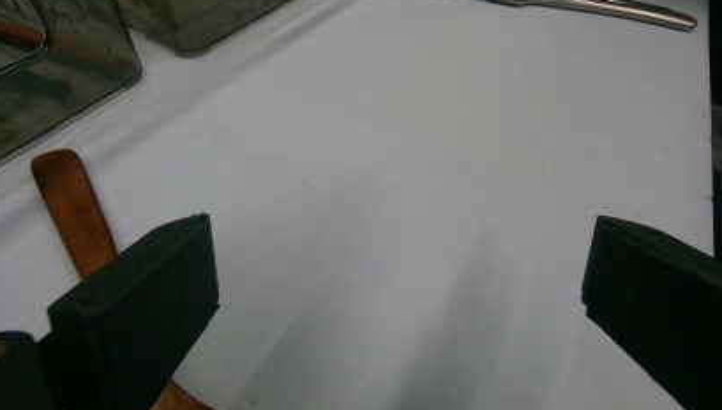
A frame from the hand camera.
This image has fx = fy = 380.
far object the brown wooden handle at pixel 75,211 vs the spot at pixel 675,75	spot at pixel 675,75
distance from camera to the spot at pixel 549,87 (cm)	22.6
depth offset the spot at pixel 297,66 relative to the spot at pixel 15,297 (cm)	8.9
